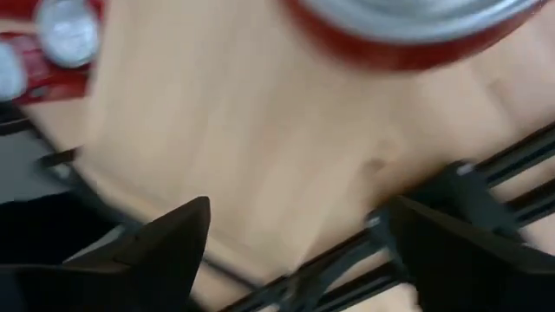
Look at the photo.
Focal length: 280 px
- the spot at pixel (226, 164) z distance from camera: 7.8 in
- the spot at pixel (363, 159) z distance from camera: 6.9 in
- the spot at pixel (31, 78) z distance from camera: 9.7 in
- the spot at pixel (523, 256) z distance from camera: 2.4 in
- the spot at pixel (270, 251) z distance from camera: 8.4 in
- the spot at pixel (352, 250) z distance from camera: 13.3 in
